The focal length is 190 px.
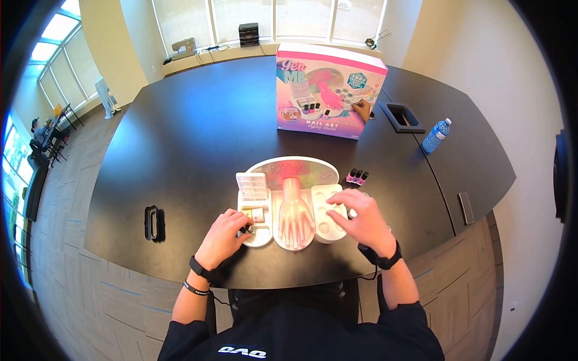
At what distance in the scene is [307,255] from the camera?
0.459 m

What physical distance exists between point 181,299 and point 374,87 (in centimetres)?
74.3

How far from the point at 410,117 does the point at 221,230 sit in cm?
99.9

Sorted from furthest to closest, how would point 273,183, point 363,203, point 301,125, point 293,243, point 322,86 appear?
point 301,125
point 273,183
point 322,86
point 293,243
point 363,203

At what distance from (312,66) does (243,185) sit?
1.195ft

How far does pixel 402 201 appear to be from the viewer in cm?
53.2

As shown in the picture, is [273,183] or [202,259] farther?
[273,183]

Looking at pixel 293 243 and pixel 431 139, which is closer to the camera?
pixel 293 243

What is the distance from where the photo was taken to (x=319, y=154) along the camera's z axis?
0.628m

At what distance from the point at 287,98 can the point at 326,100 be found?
0.119 meters

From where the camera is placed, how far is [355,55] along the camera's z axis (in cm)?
40.4

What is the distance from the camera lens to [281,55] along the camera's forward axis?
41.2 centimetres

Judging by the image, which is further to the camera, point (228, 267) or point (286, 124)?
point (286, 124)

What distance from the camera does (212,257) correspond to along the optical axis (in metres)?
0.330

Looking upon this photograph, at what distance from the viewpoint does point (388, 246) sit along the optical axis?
0.291 m

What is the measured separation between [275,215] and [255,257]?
127mm

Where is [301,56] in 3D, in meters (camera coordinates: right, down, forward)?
(0.040, -0.316, 0.412)

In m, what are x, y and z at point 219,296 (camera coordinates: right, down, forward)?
(-0.450, 0.817, 1.003)

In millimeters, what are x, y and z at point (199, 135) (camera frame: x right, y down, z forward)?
(-330, -157, 641)

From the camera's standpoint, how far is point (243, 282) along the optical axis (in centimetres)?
41.5

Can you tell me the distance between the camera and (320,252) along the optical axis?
0.467 meters

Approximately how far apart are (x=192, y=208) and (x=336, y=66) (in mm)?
582

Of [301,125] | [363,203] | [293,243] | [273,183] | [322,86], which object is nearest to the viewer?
[363,203]
